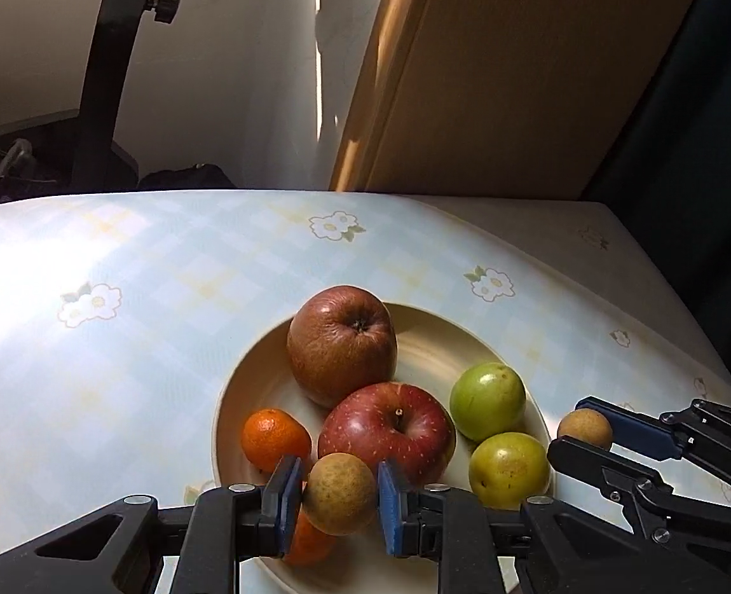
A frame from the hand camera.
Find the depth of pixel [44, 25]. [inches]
23
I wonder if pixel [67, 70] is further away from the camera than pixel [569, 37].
yep
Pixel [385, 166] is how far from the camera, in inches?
16
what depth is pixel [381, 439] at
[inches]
7
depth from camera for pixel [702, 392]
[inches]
14
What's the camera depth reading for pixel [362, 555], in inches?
8
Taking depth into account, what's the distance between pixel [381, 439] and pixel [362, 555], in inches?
3
